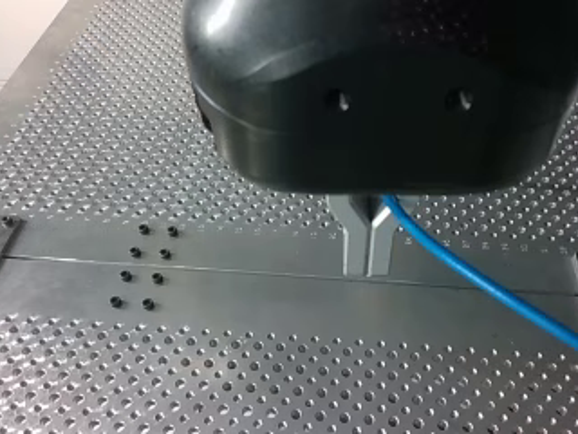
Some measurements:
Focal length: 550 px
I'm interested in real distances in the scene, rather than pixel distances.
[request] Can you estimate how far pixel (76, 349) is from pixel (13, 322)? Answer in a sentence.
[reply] Measured in 3D, the distance from pixel (13, 322) to pixel (76, 349) is 0.071 m.
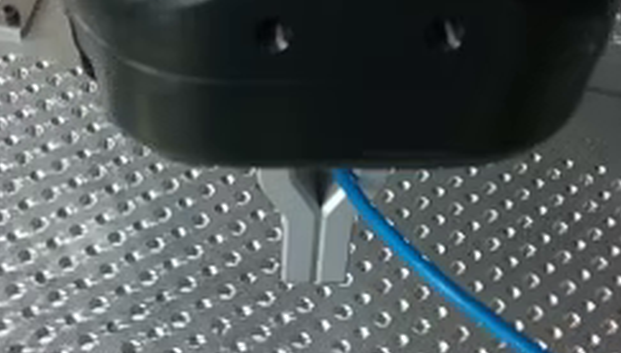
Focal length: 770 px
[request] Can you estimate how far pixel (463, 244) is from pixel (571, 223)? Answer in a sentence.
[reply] Measured in 3D, the distance from pixel (571, 223) to pixel (463, 244) is 0.069 m.
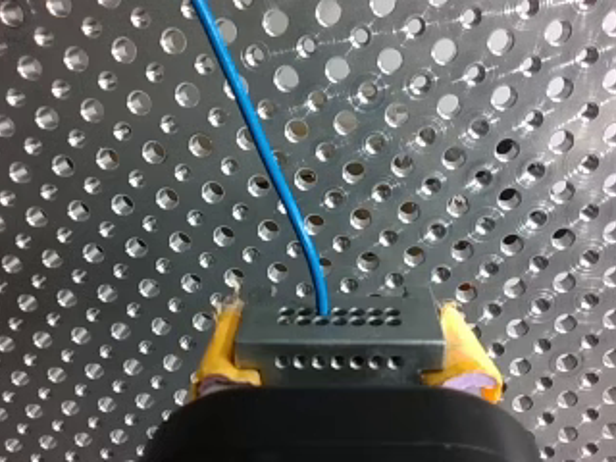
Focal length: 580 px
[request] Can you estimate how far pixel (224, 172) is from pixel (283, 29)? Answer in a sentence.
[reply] Measured in 3D, the distance from pixel (283, 29) to pixel (224, 172) is 0.061 m.
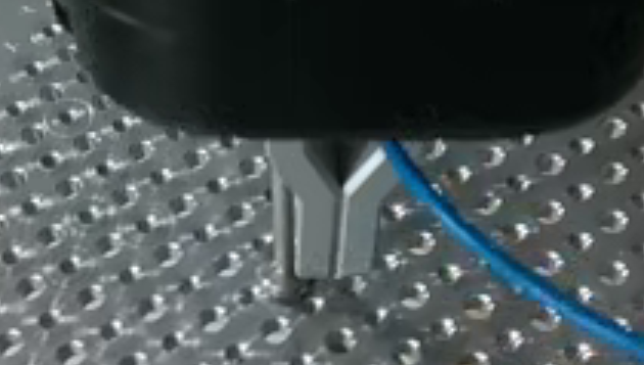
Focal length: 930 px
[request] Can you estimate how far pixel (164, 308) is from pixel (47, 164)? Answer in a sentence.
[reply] Measured in 3D, the distance from pixel (47, 164) to pixel (164, 308) is 0.073 m.
